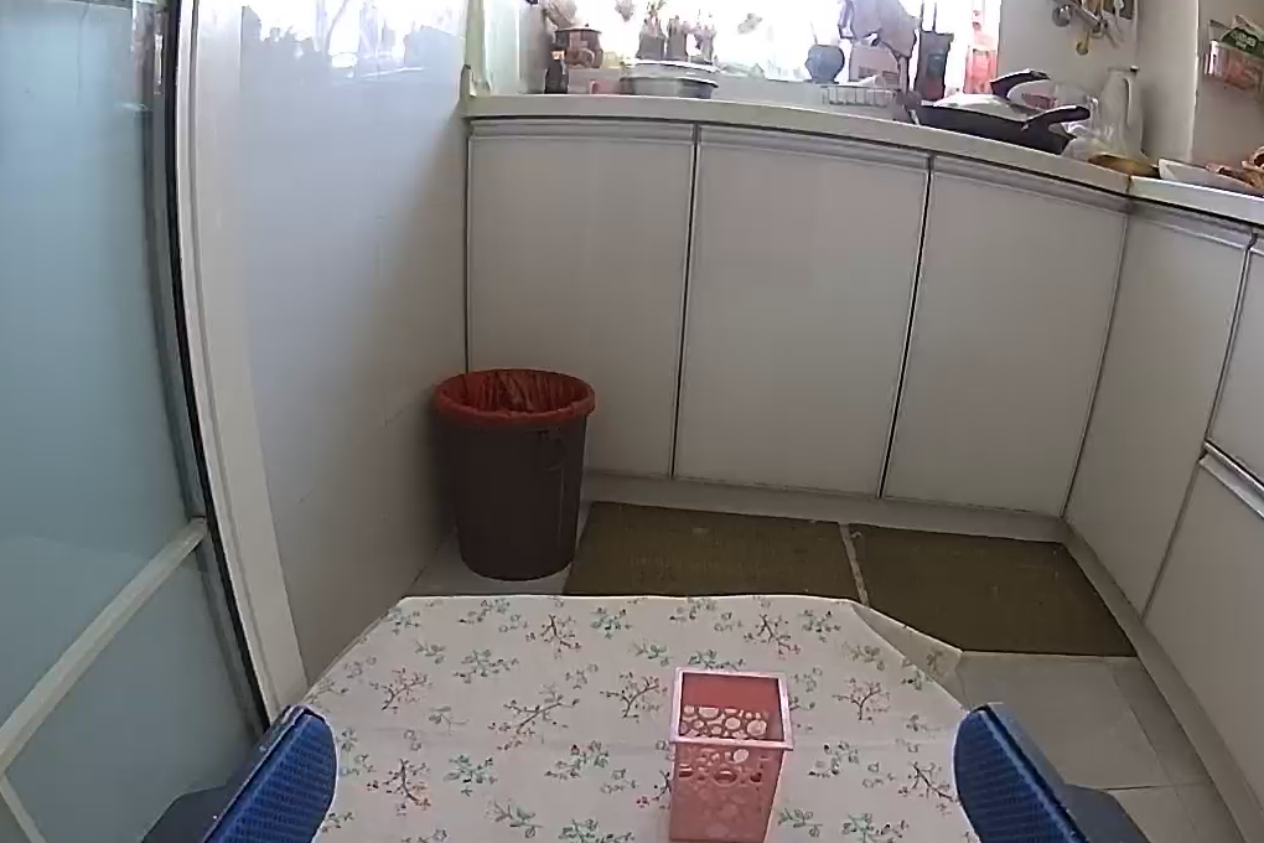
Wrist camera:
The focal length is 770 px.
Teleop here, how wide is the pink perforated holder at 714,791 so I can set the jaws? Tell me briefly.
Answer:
Width-wise, the pink perforated holder at 714,791 comes in at 71 mm.
